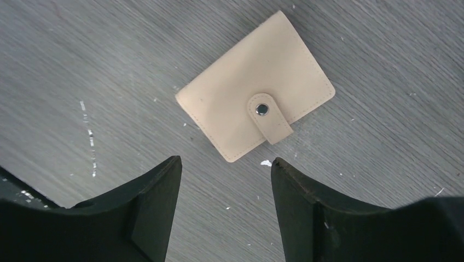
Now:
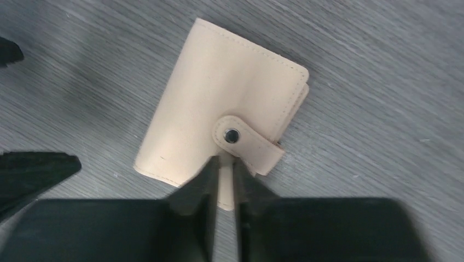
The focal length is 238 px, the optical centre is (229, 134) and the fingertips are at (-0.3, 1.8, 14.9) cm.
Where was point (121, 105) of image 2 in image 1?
[168, 38]
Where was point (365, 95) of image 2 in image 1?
[370, 50]
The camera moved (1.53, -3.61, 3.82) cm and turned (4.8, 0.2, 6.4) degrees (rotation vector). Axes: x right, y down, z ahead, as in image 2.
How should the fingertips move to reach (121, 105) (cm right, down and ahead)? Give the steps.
Same point in image 1: (168, 38)
Lens distortion: small
Corrected for the turn = (168, 38) rotated by (-4.8, -0.2, -6.4) degrees = (160, 67)
Disparity in x = 160 - 121 = 39 px
Pixels from centre = 160 - 229 = -69 px
Depth = (focal length × move right - pixels from centre × move ahead) / disparity = (238 × 1.53 - (-69) × 3.82) / 39 = (364.14 - (-263.58)) / 39 = 627.72 / 39 = 16.1 cm
Right of the camera = (x - centre x) × depth / focal length = (121 - 229) × 16.1 / 238 = -7.3 cm
Down from the camera = (y - centre y) × depth / focal length = (105 - 134) × 16.1 / 238 = -2.0 cm
Offset = (right, down, depth) - fingertips = (-7.3, -2.0, 16.1) - (-0.3, 1.8, 14.9) = (-7.0, -3.8, 1.2) cm
Would closing now pinch that exact spot? no
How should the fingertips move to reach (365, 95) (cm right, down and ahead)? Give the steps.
Same point in image 1: (370, 50)
Lens distortion: small
Corrected for the turn = (370, 50) rotated by (-4.8, -0.2, -6.4) degrees = (356, 57)
Disparity in y = 57 - 95 = -38 px
Pixels from centre = 57 - 134 = -77 px
Depth = (focal length × move down - pixels from centre × move ahead) / disparity = (238 × (-3.61) - (-77) × 3.82) / (-38) = (-859.18 - (-294.14)) / (-38) = -565.04 / (-38) = 14.9 cm
Right of the camera = (x - centre x) × depth / focal length = (365 - 229) × 14.9 / 238 = 8.5 cm
Down from the camera = (y - centre y) × depth / focal length = (95 - 134) × 14.9 / 238 = -2.4 cm
Offset = (right, down, depth) - fingertips = (8.5, -2.4, 14.9) - (-0.3, 1.8, 14.9) = (8.8, -4.2, 0.0) cm
Would closing now pinch that exact spot? no
